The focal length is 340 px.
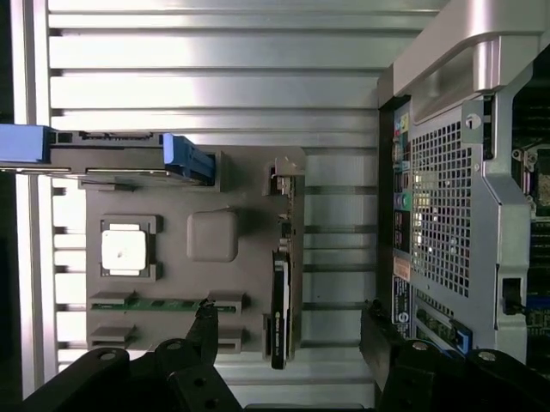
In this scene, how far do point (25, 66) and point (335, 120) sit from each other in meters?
0.317

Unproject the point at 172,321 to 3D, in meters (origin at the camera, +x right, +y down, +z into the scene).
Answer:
(-0.102, 0.111, 0.337)

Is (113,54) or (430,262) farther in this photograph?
(113,54)

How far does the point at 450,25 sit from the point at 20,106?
38.7cm

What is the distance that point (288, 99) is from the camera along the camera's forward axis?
33.8cm

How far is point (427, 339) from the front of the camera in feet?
0.941

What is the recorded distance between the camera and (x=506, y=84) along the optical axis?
0.581 feet

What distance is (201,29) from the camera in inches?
13.24

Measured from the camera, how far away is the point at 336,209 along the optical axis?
34.3 centimetres

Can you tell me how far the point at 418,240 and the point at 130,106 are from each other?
30.0 centimetres

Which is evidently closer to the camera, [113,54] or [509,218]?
[509,218]

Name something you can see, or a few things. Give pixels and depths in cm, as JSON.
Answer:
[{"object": "silver hard drive", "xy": [103, 154], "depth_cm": 18.5}, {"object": "grey parts holder", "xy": [181, 274], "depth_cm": 33.7}, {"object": "slim green RAM stick", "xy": [163, 303], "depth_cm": 32.7}, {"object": "gpu", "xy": [282, 301], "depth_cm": 26.4}, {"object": "open computer case", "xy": [446, 197], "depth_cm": 22.9}, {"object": "square processor chip", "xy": [123, 251], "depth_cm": 32.0}]

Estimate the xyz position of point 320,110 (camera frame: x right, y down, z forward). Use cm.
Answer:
(4.7, -10.0, 33.9)

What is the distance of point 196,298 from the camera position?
339 mm

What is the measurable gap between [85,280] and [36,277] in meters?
0.051

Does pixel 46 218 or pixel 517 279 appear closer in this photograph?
pixel 517 279

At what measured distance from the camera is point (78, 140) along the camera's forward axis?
0.186m

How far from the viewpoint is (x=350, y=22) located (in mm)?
335
